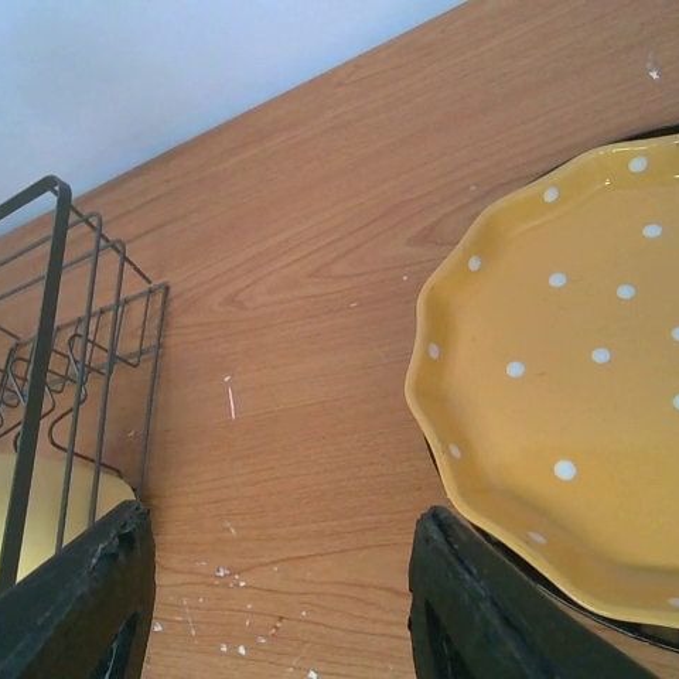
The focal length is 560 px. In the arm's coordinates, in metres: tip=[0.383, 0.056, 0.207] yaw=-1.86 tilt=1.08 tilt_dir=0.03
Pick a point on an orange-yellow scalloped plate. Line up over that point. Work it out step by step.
Orange-yellow scalloped plate: pixel (590, 369)
Spot straight below the gripper: (517, 597)
Error right in the image ~ 0.053 m
Error up in the image ~ 0.077 m
Image right, in the arm's axes = (cos(yaw), sin(yaw)) = (cos(-1.86), sin(-1.86)) = (-0.285, -0.958)
Image up, in the arm's axes = (-sin(yaw), cos(yaw)) = (0.958, -0.285)
Move = error right * image right + error up * image up = 0.053 * (-0.285, -0.958) + 0.077 * (0.958, -0.285) = (0.059, -0.073) m
Goal = tip + move = (0.383, 0.056) + (0.059, -0.073) = (0.442, -0.017) m
Distance to move = sqrt(0.059**2 + (-0.073)**2) = 0.094 m
Lined up before moving (within 0.02 m)? 0.094 >= 0.02, so no
